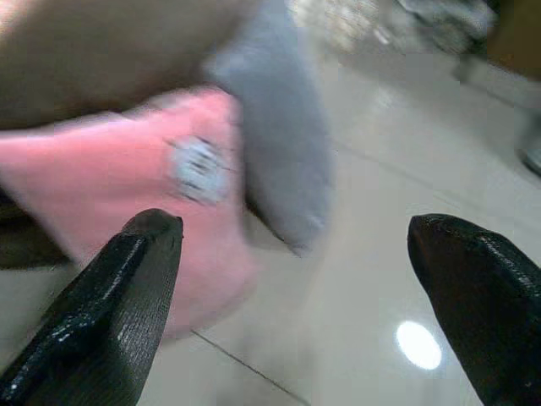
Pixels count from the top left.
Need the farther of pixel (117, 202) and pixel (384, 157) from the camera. pixel (384, 157)
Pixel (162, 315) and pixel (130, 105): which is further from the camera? pixel (130, 105)
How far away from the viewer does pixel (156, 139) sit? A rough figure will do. 0.38 metres
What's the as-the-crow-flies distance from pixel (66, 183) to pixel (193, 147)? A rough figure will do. 0.13 metres
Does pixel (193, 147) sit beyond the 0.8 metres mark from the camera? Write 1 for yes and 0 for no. 0
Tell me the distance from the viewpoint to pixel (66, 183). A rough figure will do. 0.35 metres
